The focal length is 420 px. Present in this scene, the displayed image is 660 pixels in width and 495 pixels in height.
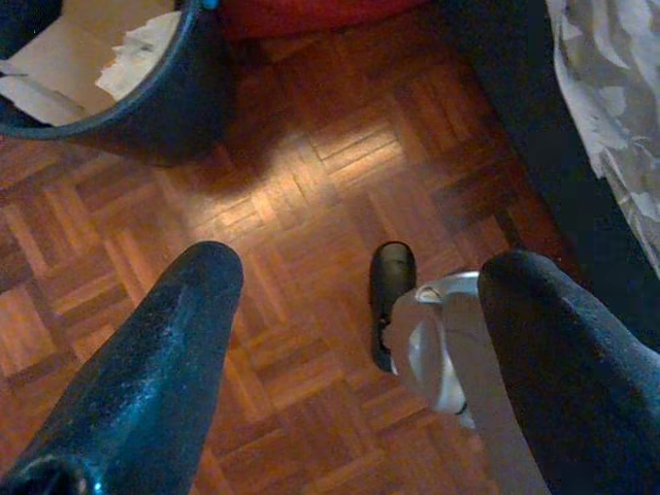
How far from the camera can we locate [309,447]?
653 mm

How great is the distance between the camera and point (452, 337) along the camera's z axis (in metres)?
0.248

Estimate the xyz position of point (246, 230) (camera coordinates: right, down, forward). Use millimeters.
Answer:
(-129, -24, 650)

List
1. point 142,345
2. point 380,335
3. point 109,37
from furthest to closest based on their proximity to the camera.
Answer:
1. point 380,335
2. point 109,37
3. point 142,345

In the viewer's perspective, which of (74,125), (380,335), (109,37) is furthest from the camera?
(380,335)

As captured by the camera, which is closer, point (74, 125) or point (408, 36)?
point (74, 125)

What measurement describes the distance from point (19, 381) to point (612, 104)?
88.4cm

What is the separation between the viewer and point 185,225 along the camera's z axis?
0.652 meters

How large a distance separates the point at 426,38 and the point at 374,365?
496mm

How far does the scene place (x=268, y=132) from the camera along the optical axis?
2.111 ft

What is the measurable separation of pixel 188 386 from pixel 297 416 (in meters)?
0.633

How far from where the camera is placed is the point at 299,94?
0.636m

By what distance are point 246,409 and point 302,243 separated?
0.274 metres

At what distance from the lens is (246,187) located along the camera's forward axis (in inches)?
25.51

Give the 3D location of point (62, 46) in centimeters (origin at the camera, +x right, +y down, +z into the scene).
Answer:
(-32.3, -24.0, 50.7)

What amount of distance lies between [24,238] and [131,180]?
200 millimetres

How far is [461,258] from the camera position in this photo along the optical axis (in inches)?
24.84

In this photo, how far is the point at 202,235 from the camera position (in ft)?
2.146

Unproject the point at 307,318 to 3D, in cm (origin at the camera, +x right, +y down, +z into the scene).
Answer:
(-3.5, 11.0, 64.4)

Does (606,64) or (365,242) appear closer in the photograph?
(606,64)

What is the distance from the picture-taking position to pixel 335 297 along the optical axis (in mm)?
642

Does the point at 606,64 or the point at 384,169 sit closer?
the point at 606,64

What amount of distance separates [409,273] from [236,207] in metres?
0.283
